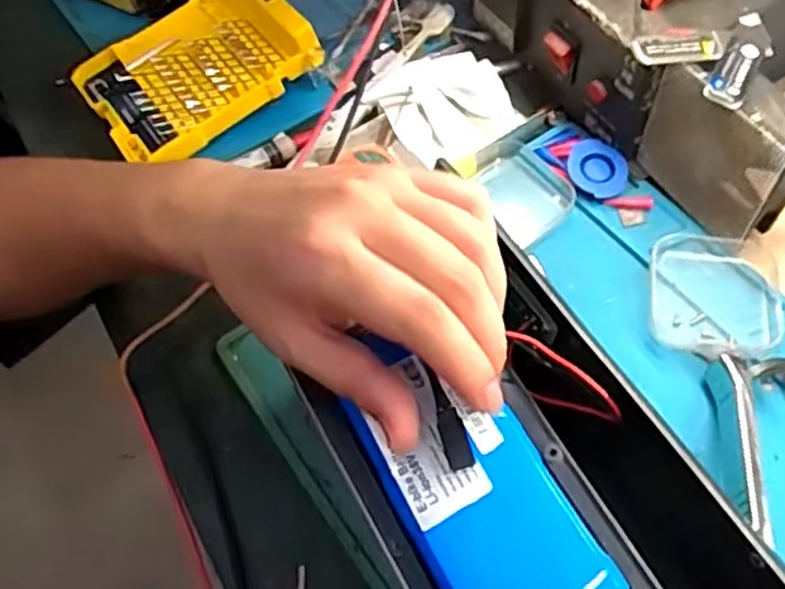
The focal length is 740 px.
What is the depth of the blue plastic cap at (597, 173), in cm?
42.6
